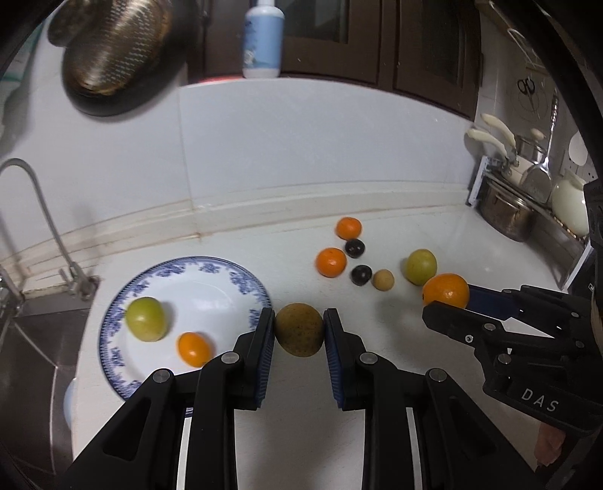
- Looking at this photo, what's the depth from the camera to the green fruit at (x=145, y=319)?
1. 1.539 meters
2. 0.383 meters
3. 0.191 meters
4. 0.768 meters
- 3
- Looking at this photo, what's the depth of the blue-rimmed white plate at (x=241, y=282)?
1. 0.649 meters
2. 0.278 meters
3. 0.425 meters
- 2
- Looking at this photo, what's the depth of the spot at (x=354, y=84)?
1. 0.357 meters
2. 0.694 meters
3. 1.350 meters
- 1
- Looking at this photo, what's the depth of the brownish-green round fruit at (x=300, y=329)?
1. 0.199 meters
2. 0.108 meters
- 2
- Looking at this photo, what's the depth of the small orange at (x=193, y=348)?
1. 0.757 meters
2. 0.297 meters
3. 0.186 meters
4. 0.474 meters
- 3
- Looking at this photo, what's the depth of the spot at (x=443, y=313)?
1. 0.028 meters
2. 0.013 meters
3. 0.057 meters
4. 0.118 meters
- 4
